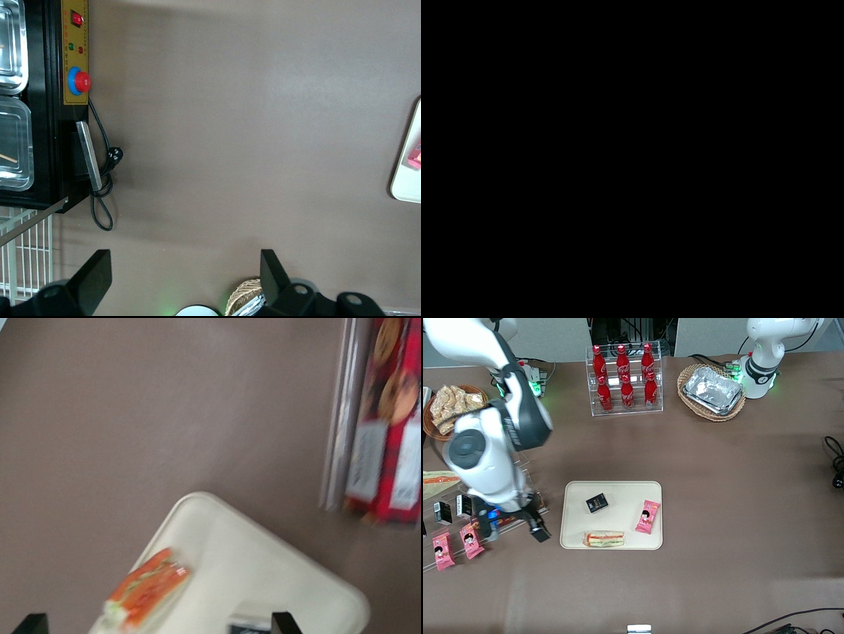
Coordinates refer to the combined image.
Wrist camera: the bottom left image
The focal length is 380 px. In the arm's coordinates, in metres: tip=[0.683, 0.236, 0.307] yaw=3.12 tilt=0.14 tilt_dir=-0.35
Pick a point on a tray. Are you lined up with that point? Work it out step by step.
Tray: at (263, 564)
Where the gripper would land: (214, 508)
Error right in the picture: about 0.058 m
Error up in the picture: about -0.069 m
Picture right, in the arm's axes = (cos(yaw), sin(yaw)) = (cos(3.12), sin(3.12)) = (-1.000, 0.022)
Picture up, in the arm's axes = (-sin(yaw), cos(yaw)) = (-0.022, -1.000)
Move = error right * picture right + error up * picture up = 0.058 * (-1.000, 0.022) + (-0.069) * (-0.022, -1.000) = (-0.056, 0.070) m
Target = tip + move = (0.683, 0.236) + (-0.056, 0.070) = (0.627, 0.306) m
Distance to move = sqrt((-0.056)^2 + 0.070^2) = 0.090 m
Lined up (within 0.02 m)? 0.090 >= 0.02, so no
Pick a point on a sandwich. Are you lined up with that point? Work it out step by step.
Sandwich: at (147, 597)
Where the gripper would land: (214, 508)
Error right in the picture: about -0.066 m
Error up in the picture: about -0.083 m
Picture right, in the arm's axes = (cos(yaw), sin(yaw)) = (cos(3.12), sin(3.12)) = (-1.000, 0.022)
Picture up, in the arm's axes = (-sin(yaw), cos(yaw)) = (-0.022, -1.000)
Move = error right * picture right + error up * picture up = -0.066 * (-1.000, 0.022) + (-0.083) * (-0.022, -1.000) = (0.068, 0.082) m
Target = tip + move = (0.683, 0.236) + (0.068, 0.082) = (0.751, 0.318) m
Distance to move = sqrt(0.068^2 + 0.082^2) = 0.107 m
Lined up (within 0.02 m)? 0.107 >= 0.02, so no
